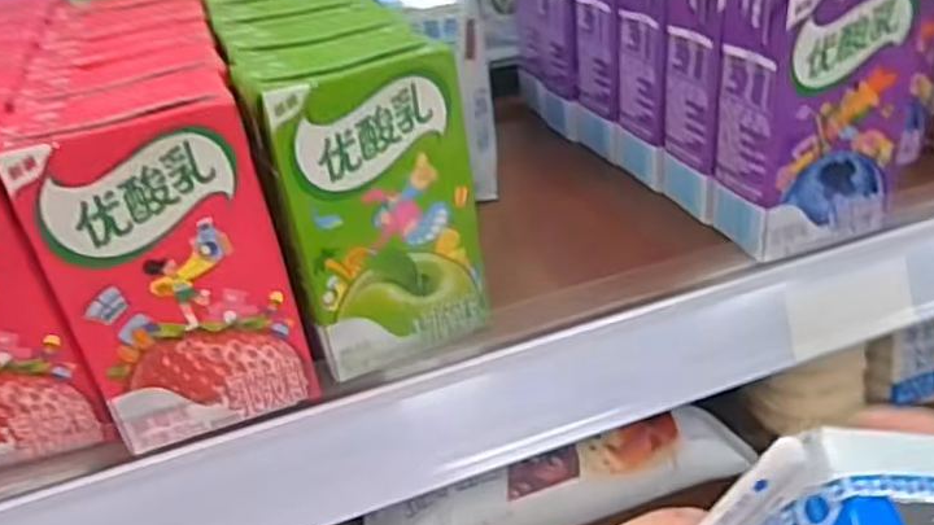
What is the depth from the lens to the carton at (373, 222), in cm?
28.4
